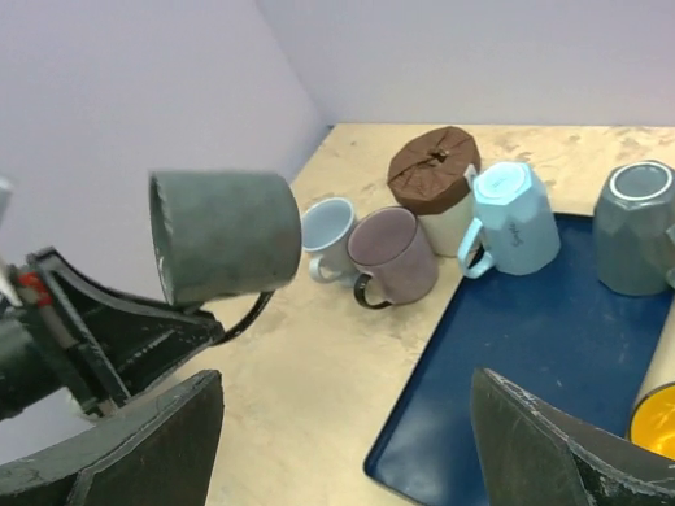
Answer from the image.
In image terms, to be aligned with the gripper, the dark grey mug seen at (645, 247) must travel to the left.
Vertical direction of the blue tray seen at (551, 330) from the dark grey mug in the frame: down
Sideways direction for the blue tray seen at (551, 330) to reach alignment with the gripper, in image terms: left.
